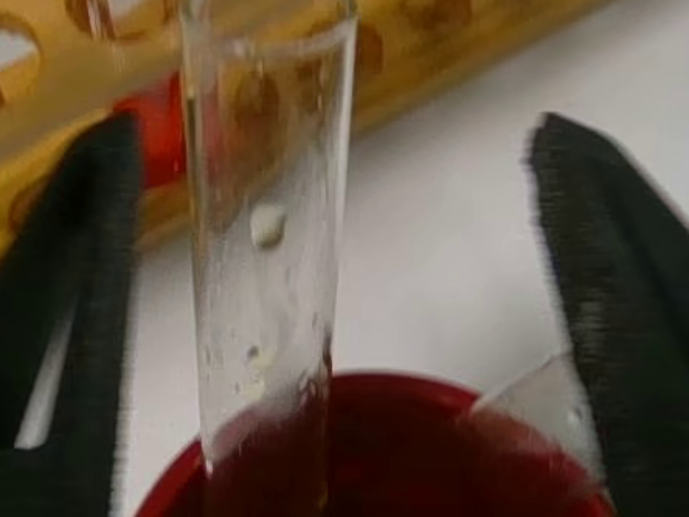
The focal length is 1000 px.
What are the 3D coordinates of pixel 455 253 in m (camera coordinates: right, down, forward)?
(0.028, -0.002, 0.265)

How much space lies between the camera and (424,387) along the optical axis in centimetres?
16.0

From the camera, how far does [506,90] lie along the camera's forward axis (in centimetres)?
28.4

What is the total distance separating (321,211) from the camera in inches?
4.39

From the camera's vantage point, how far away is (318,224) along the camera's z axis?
0.369ft

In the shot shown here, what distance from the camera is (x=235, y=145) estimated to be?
3.99 inches

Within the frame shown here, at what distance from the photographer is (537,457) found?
15.7cm

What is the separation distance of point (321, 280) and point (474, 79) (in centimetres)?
17.7

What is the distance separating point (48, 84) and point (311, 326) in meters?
0.084

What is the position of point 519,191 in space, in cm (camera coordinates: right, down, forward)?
(4.6, -1.8, 27.3)

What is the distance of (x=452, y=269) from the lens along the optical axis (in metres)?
0.264

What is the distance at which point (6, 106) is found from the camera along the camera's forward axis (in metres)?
0.177

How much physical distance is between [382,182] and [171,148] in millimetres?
60

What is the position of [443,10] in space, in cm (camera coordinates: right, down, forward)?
(2.7, -7.0, 27.9)

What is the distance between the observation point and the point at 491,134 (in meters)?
0.279

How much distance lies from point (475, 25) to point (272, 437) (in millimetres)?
171
